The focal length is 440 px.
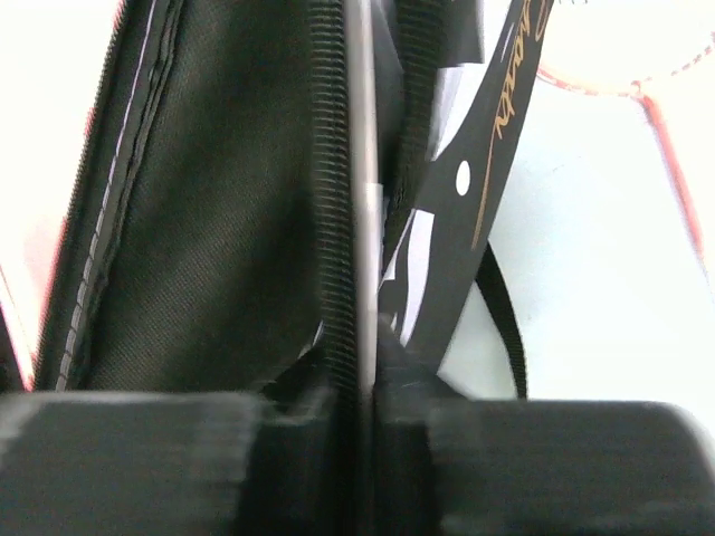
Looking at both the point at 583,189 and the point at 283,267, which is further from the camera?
the point at 583,189

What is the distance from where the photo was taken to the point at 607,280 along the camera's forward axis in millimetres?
283

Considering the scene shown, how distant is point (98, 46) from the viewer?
276 millimetres

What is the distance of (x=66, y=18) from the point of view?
0.277 m

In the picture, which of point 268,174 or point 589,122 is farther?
point 589,122

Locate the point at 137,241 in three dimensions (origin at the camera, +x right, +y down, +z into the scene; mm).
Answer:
(-79, -10, 153)

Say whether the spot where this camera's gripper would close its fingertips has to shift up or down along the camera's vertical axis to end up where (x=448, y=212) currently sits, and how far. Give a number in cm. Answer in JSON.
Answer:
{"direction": "up", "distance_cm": 3.8}

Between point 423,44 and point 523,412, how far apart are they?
10.8 centimetres

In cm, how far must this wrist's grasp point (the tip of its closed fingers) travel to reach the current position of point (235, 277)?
4.8

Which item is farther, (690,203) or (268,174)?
(690,203)

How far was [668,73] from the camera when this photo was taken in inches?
11.74

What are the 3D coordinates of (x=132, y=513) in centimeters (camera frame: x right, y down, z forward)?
(-1.6, 1.6, 2.9)

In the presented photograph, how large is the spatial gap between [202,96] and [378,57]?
7.6 centimetres

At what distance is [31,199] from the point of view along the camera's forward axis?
10.57 inches

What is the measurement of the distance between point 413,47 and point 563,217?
0.210m

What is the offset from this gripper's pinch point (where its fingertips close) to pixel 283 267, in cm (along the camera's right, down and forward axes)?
(-2.8, -1.8, 1.2)

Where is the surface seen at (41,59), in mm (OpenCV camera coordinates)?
(-204, -135, 275)

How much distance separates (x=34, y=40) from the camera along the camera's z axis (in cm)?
27.5

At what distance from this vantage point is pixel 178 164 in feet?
0.495

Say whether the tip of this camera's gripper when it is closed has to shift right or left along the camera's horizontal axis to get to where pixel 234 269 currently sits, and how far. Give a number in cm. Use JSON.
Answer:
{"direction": "left", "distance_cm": 4.5}

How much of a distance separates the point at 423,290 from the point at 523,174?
17.0cm

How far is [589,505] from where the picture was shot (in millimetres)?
29

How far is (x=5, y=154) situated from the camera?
0.270 m

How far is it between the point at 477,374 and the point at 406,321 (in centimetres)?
14.3

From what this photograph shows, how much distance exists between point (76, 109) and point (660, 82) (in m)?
0.389

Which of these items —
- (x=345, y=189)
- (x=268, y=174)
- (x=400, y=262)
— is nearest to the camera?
(x=345, y=189)

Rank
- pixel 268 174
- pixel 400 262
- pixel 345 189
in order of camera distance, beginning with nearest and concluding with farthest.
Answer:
pixel 345 189 < pixel 400 262 < pixel 268 174
